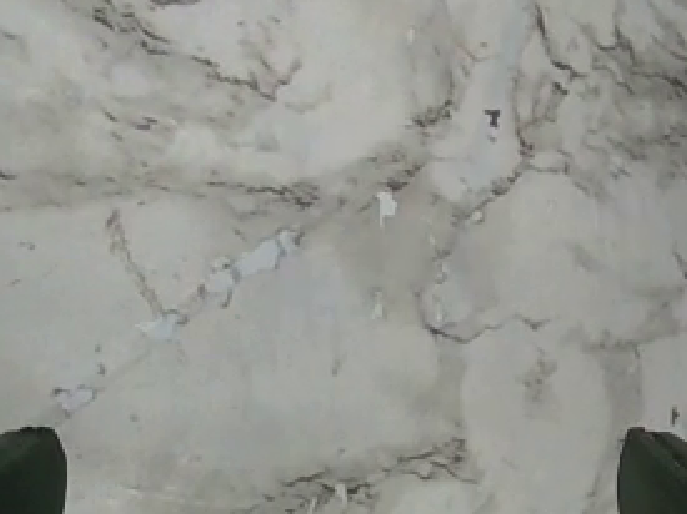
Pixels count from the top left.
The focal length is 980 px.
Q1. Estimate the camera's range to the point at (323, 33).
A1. Approx. 24 centimetres

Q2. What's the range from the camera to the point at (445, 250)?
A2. Approx. 27 centimetres

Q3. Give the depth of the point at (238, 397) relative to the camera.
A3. Approx. 23 centimetres

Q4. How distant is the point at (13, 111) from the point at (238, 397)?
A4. Approx. 8 centimetres

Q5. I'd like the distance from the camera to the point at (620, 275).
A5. Approx. 33 centimetres

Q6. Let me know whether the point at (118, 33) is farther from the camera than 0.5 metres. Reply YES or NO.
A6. NO

